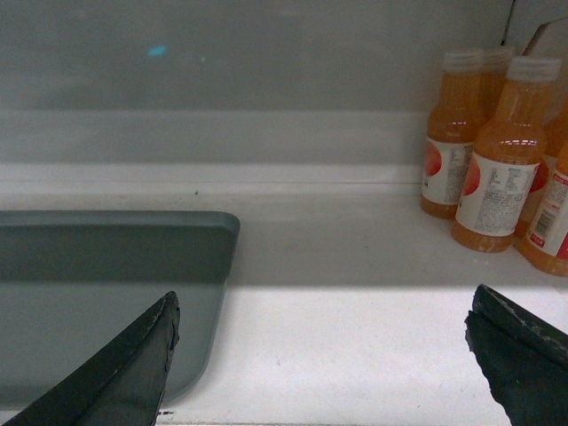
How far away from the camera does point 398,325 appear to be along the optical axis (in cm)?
30.6

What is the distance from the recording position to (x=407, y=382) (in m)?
0.26

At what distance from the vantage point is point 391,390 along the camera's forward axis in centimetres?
25.2

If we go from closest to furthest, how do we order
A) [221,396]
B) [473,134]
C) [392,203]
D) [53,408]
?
[53,408]
[221,396]
[473,134]
[392,203]

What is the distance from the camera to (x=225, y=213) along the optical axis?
0.43 m

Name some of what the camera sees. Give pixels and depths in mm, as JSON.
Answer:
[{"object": "bottles", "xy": [496, 169], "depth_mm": 355}]

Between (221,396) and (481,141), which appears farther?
(481,141)

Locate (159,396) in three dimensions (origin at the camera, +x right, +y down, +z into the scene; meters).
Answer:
(-0.032, 0.044, 0.087)

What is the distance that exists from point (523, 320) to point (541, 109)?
338 millimetres

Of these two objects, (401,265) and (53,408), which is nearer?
(53,408)

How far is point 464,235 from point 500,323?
35.4cm

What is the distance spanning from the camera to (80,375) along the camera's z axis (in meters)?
0.07

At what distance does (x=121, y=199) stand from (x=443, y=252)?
17.10 inches

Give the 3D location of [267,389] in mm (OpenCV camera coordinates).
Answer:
(-16, 121, 252)

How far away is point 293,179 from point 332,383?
12.41 inches

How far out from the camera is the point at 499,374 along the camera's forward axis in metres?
0.09

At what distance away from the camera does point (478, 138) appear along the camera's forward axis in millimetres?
369

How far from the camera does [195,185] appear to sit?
518 millimetres
